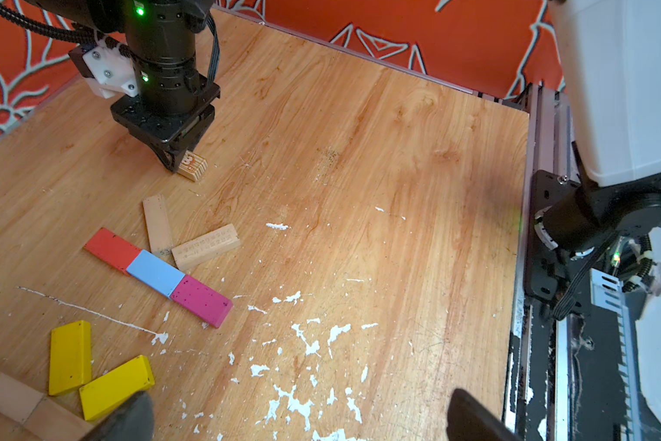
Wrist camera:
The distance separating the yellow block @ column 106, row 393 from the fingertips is twenty-six centimetres.
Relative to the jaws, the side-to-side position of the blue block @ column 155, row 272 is sixteen centimetres to the left.
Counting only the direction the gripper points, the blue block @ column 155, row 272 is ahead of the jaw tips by twenty-one centimetres.
